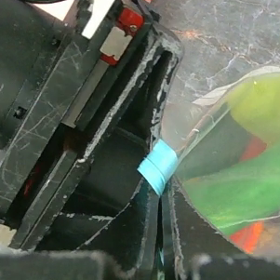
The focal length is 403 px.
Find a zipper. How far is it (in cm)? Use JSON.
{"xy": [157, 166], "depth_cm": 12.8}
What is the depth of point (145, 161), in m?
0.132
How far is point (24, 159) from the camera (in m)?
0.137
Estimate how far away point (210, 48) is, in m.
0.448
